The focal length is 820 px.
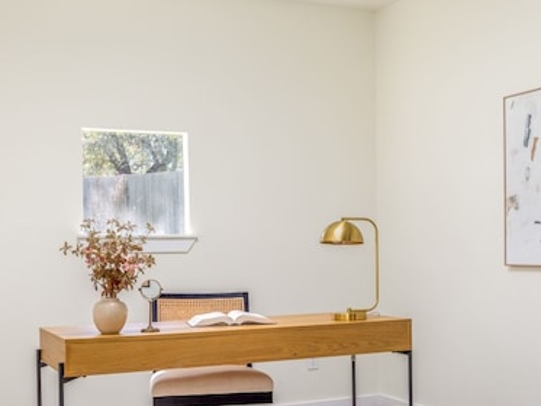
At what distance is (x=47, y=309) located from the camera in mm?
4377

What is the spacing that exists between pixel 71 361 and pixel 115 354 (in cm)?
15

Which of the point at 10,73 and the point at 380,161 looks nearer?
the point at 10,73

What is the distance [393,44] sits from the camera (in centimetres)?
512

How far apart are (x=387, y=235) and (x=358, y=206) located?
10.4 inches

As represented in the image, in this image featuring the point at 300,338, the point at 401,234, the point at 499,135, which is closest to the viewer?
the point at 300,338

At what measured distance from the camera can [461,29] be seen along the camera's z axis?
4.51m

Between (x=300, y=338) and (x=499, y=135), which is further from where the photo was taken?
(x=499, y=135)

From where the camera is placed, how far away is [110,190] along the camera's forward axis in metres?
4.61

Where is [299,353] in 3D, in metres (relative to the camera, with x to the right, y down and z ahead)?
(0.11, 0.59, 3.19)

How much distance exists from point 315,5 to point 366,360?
226 cm

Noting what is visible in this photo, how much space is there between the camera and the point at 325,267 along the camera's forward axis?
5.10 meters

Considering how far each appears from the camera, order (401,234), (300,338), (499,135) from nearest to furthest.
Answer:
1. (300,338)
2. (499,135)
3. (401,234)

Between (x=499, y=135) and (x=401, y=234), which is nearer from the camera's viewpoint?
(x=499, y=135)

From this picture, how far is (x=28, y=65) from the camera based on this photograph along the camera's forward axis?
14.5 feet

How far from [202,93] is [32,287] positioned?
146 centimetres

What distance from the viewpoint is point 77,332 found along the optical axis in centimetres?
308

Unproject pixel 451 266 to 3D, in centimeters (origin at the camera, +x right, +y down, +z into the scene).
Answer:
(102, 35, 453)

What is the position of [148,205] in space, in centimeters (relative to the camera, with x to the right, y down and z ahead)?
(-69, 1, 472)

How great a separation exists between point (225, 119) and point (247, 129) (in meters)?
0.15

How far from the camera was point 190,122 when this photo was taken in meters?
4.78

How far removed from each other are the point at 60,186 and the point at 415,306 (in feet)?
7.06

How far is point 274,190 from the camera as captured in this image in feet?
16.3
